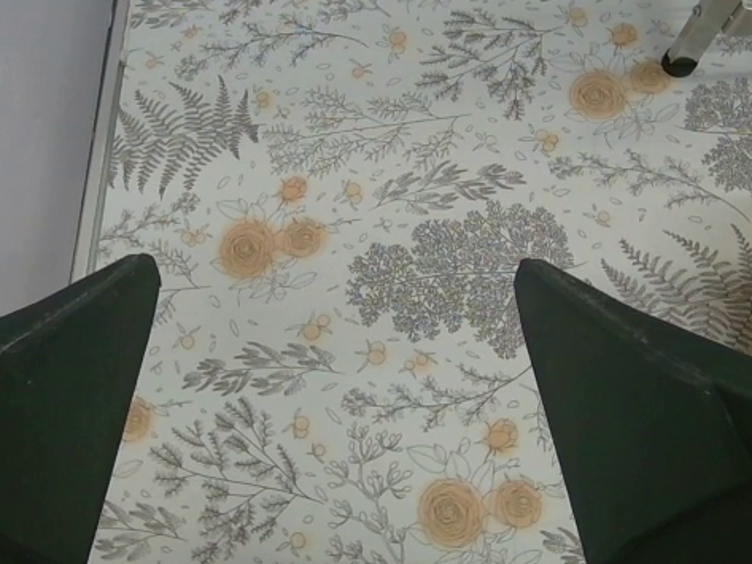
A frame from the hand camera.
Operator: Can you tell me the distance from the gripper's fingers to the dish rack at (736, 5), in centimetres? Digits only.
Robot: 36
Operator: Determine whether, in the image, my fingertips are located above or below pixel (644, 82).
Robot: below
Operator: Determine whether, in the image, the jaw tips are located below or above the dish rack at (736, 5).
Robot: below
